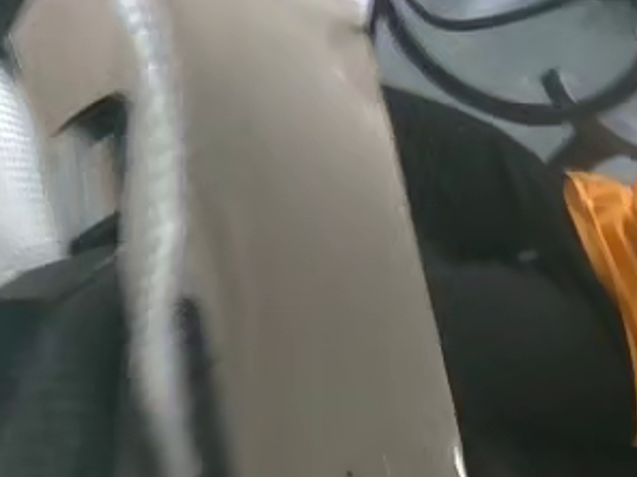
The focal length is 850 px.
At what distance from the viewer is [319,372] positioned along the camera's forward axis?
0.742 feet

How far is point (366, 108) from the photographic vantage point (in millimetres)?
325

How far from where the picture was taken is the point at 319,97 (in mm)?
307

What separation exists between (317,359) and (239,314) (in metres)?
0.025

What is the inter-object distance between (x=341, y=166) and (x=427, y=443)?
0.101m

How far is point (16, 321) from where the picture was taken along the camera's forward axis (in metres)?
0.076

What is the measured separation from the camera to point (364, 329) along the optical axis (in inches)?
9.79

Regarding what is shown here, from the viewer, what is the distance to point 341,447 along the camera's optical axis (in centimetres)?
21.6

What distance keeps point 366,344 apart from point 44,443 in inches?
6.99

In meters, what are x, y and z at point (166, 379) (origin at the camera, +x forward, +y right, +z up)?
(0.095, -0.017, -0.016)

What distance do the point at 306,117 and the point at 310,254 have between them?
0.205 ft

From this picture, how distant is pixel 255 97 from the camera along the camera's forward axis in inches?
11.06

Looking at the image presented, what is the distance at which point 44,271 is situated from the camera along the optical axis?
91 mm

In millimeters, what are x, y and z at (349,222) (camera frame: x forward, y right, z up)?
(275, 10, 5)

